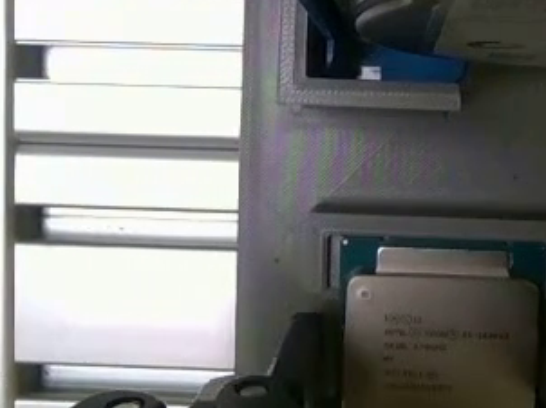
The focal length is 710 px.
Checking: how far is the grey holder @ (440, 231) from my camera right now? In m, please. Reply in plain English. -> That's 0.153 m.
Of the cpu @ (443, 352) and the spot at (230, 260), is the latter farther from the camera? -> Yes
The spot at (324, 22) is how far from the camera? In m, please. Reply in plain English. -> 0.109 m.
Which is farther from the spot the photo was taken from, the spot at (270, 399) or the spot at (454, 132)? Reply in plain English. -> It would be the spot at (454, 132).
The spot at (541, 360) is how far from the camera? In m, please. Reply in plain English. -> Depth: 0.152 m.
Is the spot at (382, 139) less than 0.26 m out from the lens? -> Yes
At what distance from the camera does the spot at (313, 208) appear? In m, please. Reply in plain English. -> I'd estimate 0.166 m.
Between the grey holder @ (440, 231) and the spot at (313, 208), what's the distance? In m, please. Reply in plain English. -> Best guess: 0.030 m.
